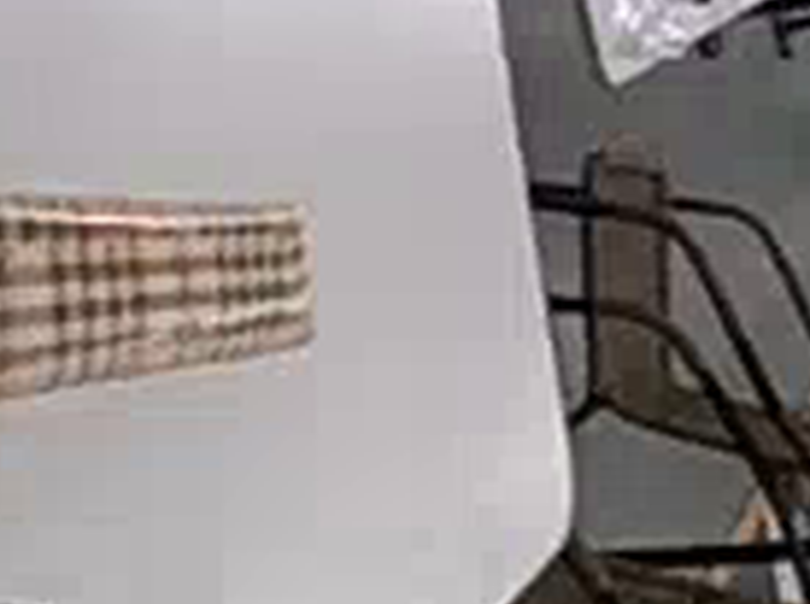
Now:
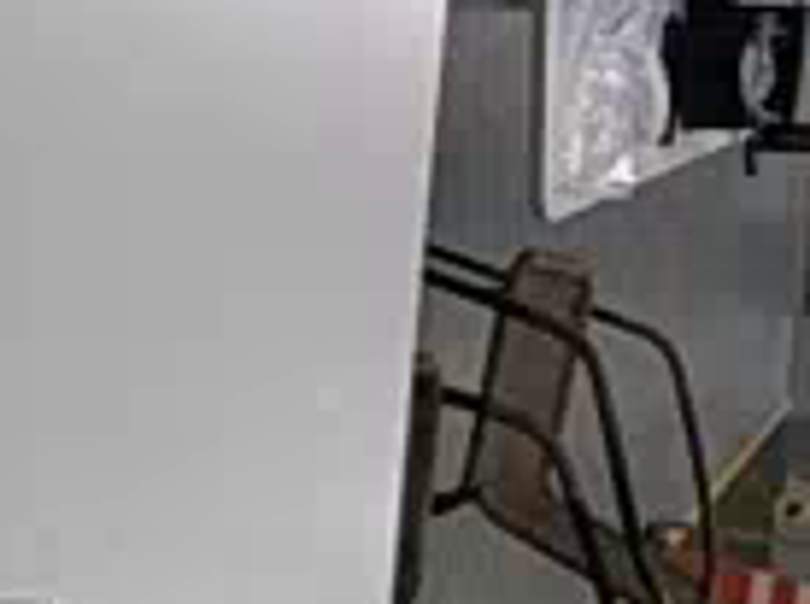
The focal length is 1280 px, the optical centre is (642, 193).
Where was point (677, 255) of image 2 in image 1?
[735, 153]
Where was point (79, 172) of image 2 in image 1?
[169, 7]
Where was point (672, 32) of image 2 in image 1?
out of view
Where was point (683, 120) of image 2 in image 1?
out of view
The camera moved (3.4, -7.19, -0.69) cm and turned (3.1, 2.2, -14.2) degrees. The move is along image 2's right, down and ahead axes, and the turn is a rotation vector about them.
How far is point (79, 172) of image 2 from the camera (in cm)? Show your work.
In image 1: (169, 7)
Lens distortion: small
Without the rotation = (169, 7) rotated by (-3.1, -2.2, 14.2) degrees = (170, -42)
Shift in y = -42 − 172 = -214 px
Pixels from centre = -42 − 193 = -235 px
Depth = (focal length × move down − pixels from centre × move ahead) ÷ shift = (1280 × (-7.19) − (-235) × (-0.69)) ÷ (-214) = (-9203.2 − 162.15) ÷ (-214) = -9365.35 ÷ (-214) = 43.8 cm
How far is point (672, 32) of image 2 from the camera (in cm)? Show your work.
In image 1: out of view, so can't triangulate
Depth by eye ≈ 160.4 cm
